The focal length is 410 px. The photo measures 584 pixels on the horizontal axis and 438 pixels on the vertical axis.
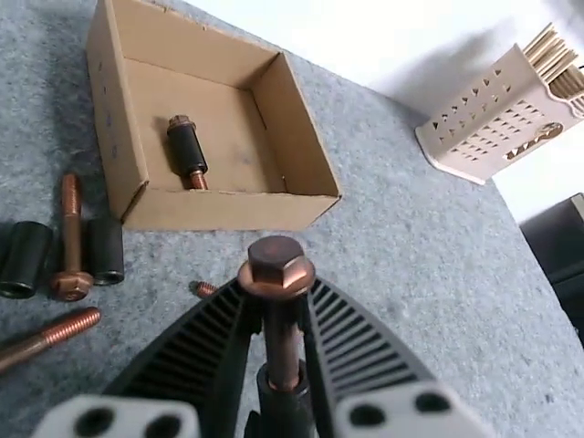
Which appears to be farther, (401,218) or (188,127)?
(401,218)

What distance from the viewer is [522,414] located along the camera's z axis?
1.295 feet

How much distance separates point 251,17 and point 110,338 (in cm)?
36.0

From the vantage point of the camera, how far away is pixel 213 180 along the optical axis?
1.009 ft

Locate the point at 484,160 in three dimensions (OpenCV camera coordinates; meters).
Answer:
(0.270, -0.083, 0.581)

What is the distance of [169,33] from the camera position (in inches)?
12.28

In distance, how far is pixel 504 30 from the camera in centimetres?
53.6

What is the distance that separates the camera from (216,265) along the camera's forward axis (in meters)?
0.274

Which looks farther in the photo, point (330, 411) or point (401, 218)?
point (401, 218)

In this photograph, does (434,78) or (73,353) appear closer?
(73,353)

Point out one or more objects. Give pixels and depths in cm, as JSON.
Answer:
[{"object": "stiff copper hex bolt", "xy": [276, 267], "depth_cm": 10.5}]

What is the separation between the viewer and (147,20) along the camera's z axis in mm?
296

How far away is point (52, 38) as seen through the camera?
286 mm

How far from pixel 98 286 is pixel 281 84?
0.756 ft

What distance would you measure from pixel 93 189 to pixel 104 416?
0.205 m

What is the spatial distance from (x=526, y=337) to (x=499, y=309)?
0.157ft

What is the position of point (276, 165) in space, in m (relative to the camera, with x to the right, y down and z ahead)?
(-0.014, -0.047, 0.359)

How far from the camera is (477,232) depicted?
0.549m
